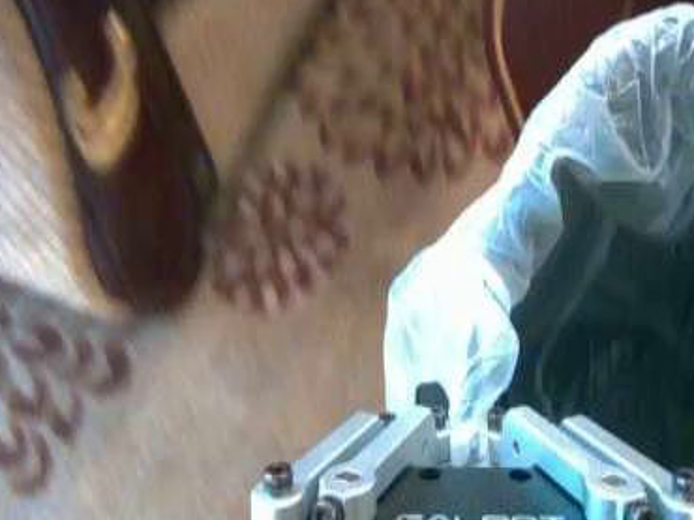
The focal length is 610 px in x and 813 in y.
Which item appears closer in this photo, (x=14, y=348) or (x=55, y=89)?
(x=55, y=89)

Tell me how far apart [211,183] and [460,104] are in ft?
1.310

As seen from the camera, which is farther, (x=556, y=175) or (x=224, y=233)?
(x=224, y=233)

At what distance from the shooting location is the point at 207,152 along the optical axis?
84.8cm

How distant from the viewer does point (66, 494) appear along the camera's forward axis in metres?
0.775

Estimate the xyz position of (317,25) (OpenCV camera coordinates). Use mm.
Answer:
(-50, -323, 1105)

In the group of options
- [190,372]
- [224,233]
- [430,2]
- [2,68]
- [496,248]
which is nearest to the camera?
[496,248]

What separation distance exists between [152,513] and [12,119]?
0.354m

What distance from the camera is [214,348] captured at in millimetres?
837

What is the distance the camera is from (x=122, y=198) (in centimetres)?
71.8

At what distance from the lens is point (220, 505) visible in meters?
0.726

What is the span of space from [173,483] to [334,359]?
211 millimetres

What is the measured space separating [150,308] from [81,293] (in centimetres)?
8.3

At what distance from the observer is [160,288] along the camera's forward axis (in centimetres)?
81.0

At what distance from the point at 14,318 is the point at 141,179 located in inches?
13.33

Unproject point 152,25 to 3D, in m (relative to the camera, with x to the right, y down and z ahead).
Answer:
(-0.215, -0.200, 0.704)

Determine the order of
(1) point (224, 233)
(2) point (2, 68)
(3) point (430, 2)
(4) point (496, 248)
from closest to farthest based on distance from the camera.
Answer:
(4) point (496, 248) < (2) point (2, 68) < (1) point (224, 233) < (3) point (430, 2)

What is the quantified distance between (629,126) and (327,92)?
88.6 centimetres

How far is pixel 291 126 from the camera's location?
1.024m

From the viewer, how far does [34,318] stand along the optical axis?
0.926 meters

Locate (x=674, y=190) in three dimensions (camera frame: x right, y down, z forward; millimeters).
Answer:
(120, -19, 208)

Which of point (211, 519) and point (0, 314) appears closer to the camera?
point (211, 519)

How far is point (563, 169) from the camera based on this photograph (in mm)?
190
